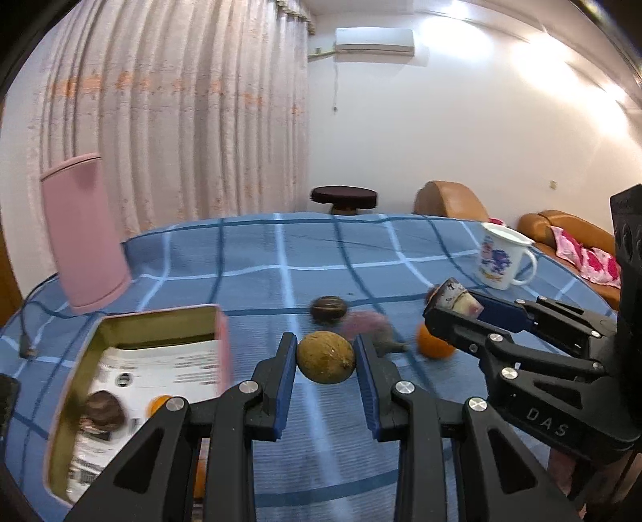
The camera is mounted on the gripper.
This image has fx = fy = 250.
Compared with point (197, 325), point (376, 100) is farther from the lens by 1.80 m.
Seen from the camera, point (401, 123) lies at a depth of 2.08 m.
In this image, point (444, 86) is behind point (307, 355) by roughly 1.61 m.
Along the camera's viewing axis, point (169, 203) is 1.03 m out.
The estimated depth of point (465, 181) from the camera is 2.14 m.
